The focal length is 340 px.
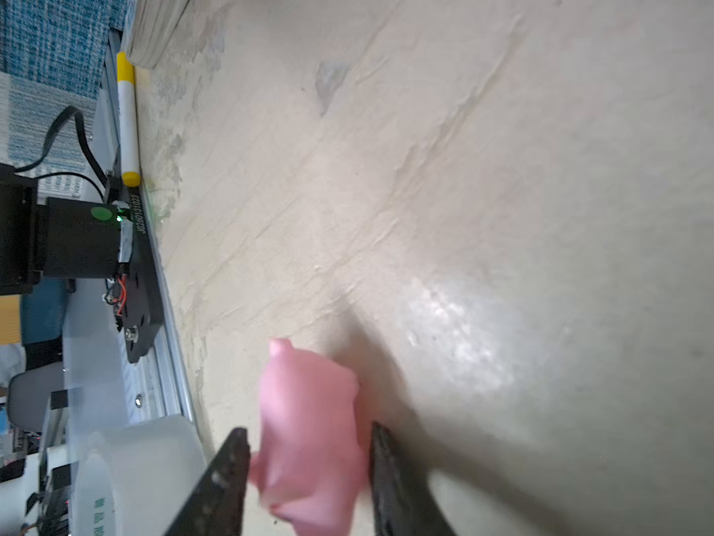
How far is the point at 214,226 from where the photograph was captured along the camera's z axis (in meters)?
0.18

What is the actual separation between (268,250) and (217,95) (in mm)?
99

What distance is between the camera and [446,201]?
0.09 m

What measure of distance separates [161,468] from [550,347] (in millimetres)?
186

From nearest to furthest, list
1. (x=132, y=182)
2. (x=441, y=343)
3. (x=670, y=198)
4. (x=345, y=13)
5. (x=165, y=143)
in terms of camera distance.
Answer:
(x=670, y=198) → (x=441, y=343) → (x=345, y=13) → (x=165, y=143) → (x=132, y=182)

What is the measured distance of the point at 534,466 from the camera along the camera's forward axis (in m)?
0.08

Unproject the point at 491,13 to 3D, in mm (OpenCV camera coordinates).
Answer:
(31, -56, 83)

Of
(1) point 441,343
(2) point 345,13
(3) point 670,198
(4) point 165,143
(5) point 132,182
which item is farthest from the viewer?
(5) point 132,182

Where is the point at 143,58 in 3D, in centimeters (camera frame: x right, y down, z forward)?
(-17.3, -15.9, 25.0)

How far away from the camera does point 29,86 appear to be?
0.40 metres

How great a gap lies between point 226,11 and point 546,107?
0.582 feet

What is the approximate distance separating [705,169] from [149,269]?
284 millimetres

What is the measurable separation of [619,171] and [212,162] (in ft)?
0.58

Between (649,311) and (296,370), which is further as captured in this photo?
(296,370)

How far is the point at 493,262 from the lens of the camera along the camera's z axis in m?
0.08

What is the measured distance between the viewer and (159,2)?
0.679 ft

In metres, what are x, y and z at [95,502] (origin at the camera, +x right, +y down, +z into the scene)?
(-0.164, 0.138, 0.198)

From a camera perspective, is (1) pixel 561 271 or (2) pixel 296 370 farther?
(2) pixel 296 370

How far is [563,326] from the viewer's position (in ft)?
0.24

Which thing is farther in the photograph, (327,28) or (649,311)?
(327,28)

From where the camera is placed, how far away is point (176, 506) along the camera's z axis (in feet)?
0.54

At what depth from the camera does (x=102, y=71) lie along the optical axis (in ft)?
1.43

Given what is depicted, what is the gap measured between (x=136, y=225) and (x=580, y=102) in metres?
0.30
